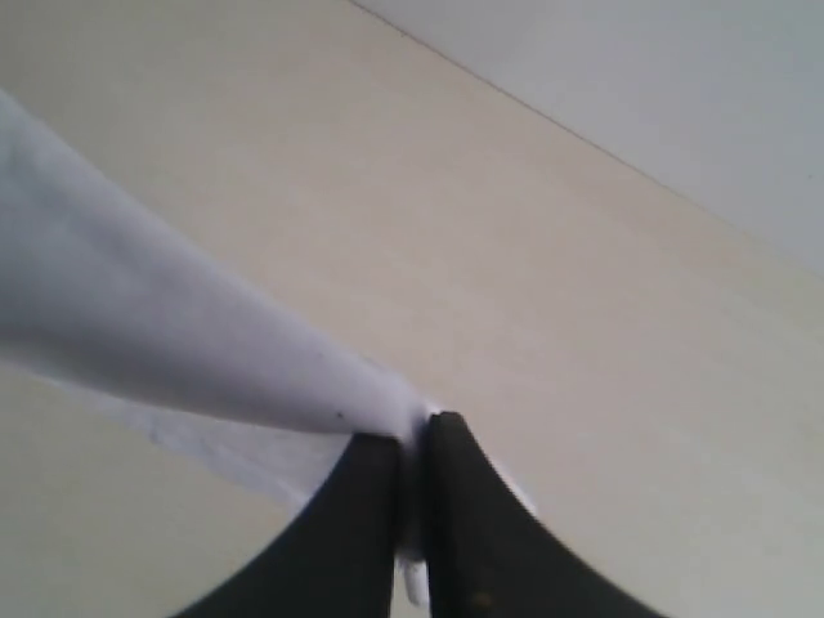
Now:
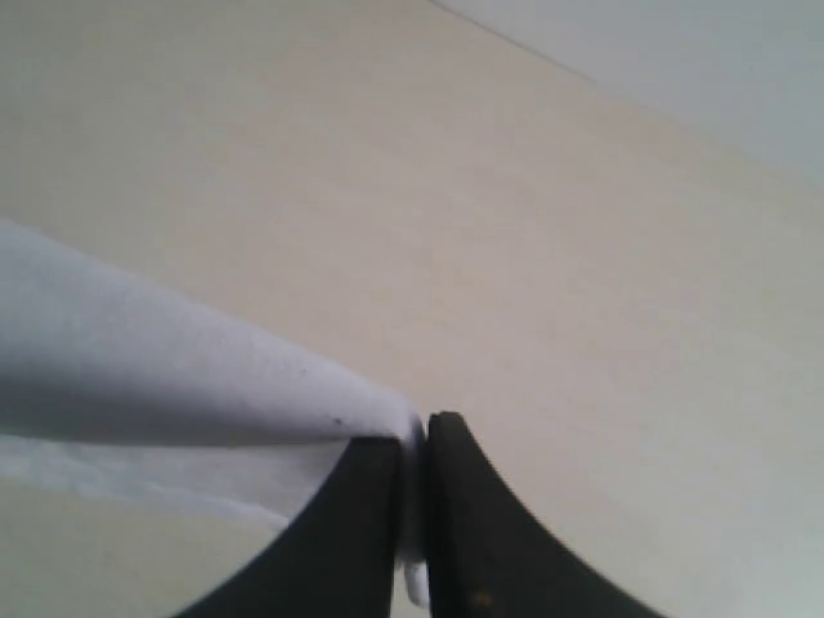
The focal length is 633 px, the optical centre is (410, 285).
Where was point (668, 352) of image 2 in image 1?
[682, 503]
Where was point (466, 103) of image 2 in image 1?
[477, 197]
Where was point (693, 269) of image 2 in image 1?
[719, 404]
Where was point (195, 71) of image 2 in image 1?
[188, 154]
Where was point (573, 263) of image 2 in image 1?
[579, 389]
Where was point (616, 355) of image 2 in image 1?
[619, 503]
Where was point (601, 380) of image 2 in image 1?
[600, 532]
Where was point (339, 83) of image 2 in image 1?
[340, 170]
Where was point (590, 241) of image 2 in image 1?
[601, 364]
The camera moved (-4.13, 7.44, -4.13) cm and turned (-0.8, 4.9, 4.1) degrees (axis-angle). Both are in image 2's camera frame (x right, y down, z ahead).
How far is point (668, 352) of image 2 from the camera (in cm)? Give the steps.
Same point in image 1: (682, 503)
Lens distortion: small
Without the rotation = (682, 503) rotated by (0.8, -4.9, -4.1) degrees = (633, 469)
Shift in y = 469 - 352 = 117 px
Pixels from centre = 469 - 285 = 184 px
Depth = (focal length * move down - pixels from centre * move ahead) / shift = (633 * 7.44 - 184 * (-4.13)) / 117 = (4709.52 - (-759.92)) / 117 = 5469.44 / 117 = 46.7 cm
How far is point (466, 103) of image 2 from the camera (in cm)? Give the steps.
Same point in image 1: (477, 197)
Lens distortion: small
Without the rotation = (477, 197) rotated by (0.8, -4.9, -4.1) degrees = (416, 186)
Shift in y = 186 - 103 = 83 px
Pixels from centre = 186 - 285 = -99 px
Depth = (focal length * move down - pixels from centre * move ahead) / shift = (633 * 7.44 - (-99) * (-4.13)) / 83 = (4709.52 - 408.87) / 83 = 4300.65 / 83 = 51.8 cm
